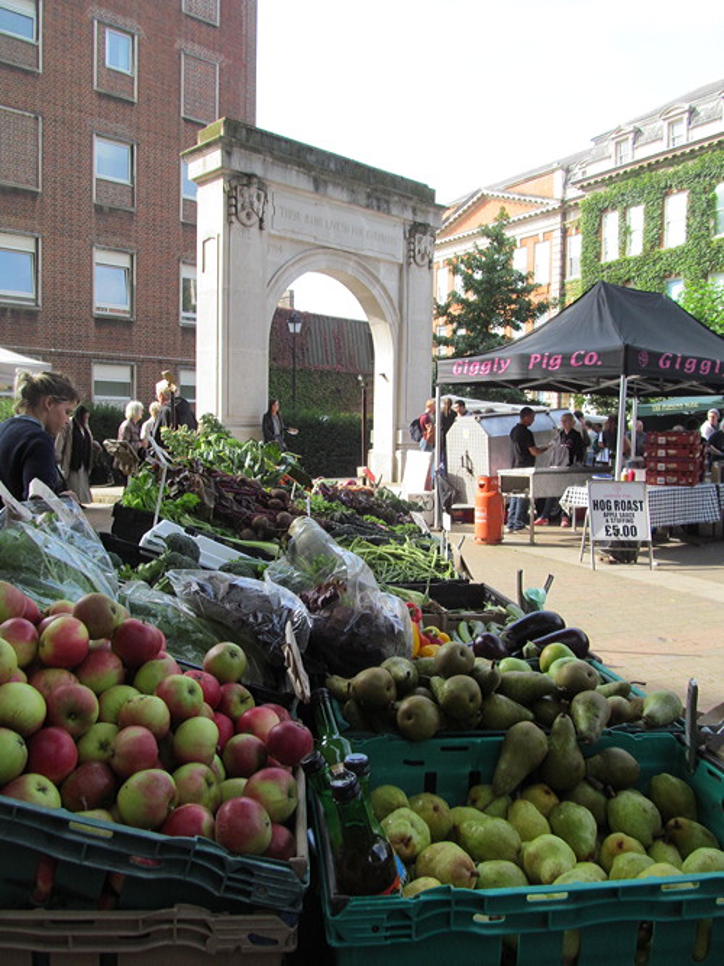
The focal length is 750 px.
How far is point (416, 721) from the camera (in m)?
2.426
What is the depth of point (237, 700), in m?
2.377
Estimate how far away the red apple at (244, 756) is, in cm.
215.2
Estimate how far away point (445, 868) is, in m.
2.051
